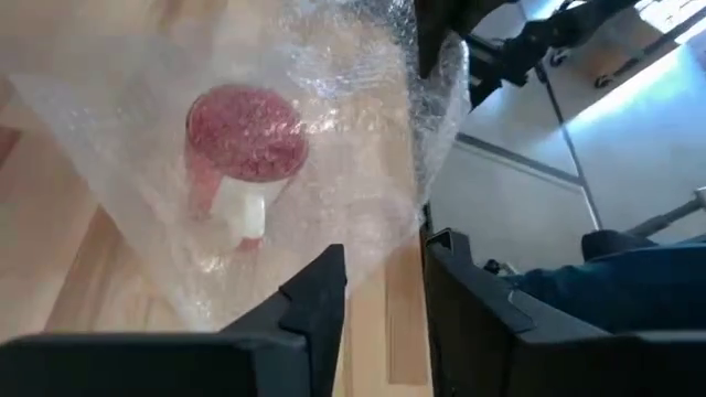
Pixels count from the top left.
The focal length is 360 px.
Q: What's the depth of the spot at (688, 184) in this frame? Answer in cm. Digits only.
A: 268.6
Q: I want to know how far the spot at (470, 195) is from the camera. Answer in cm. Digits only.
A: 170.5
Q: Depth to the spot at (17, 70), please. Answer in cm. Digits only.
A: 30.9
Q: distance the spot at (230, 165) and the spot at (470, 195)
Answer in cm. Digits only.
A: 159.5
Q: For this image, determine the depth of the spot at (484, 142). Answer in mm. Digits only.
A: 1968
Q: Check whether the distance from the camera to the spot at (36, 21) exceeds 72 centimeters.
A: No
